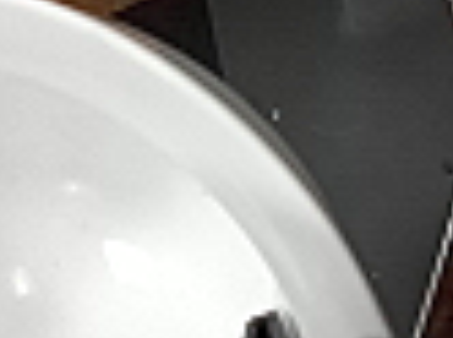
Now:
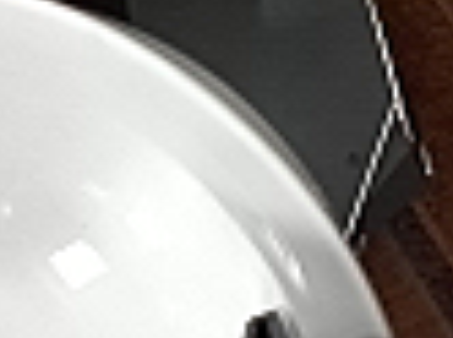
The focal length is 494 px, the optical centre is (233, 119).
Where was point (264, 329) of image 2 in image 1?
on the gripper
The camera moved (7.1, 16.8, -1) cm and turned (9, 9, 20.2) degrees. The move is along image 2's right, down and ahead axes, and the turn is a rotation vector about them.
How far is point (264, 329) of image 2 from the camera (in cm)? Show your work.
Match in image 1: it moves with the camera, so can't triangulate
Depth by eye ≈ 11.9 cm
